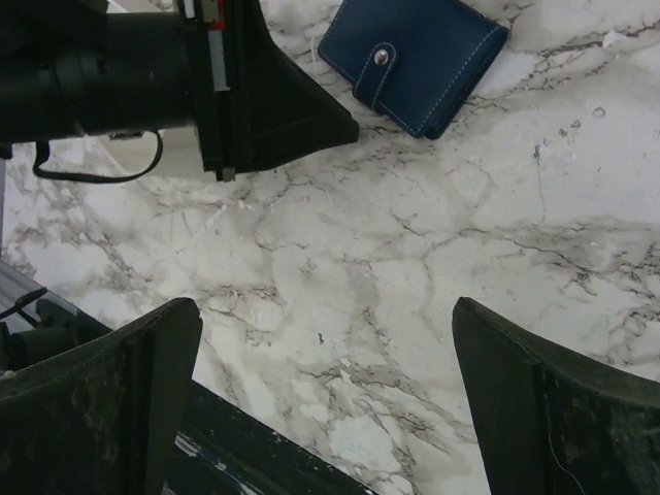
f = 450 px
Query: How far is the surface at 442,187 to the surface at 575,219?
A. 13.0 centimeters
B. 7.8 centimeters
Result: B
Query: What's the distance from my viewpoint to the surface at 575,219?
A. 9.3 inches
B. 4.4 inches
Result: A
